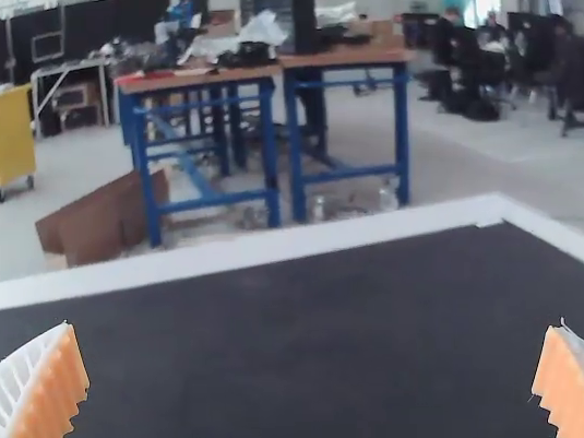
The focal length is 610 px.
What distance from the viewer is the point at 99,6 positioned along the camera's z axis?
21.221 feet

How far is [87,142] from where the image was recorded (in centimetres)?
605.2

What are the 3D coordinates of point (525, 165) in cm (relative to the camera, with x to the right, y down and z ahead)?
(177.4, -42.1, 429.3)

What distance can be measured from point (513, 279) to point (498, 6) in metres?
6.678

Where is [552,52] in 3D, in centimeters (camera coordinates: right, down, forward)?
(281.1, -183.8, 577.0)

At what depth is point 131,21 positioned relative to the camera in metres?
6.577

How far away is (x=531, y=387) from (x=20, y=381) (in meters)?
0.627

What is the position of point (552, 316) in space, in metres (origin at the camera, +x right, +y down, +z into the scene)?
(0.363, 0.133, 0.764)

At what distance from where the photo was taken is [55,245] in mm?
2617

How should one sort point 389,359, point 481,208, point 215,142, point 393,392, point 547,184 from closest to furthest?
point 393,392 → point 389,359 → point 481,208 → point 547,184 → point 215,142

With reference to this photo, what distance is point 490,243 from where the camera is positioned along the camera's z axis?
103.4cm

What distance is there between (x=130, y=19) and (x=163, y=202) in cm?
419.7

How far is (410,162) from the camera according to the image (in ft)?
14.622

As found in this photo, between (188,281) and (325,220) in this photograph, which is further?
(325,220)

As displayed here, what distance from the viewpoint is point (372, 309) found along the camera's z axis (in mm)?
831

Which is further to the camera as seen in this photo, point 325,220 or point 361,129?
point 361,129

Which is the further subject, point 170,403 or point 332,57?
point 332,57

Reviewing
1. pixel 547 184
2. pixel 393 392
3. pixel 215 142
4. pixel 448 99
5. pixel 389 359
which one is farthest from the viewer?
pixel 448 99

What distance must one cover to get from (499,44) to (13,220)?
5380mm

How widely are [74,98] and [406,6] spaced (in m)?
4.080

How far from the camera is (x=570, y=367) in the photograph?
106 mm

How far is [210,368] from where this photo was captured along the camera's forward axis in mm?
707

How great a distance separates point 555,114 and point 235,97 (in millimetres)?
4090
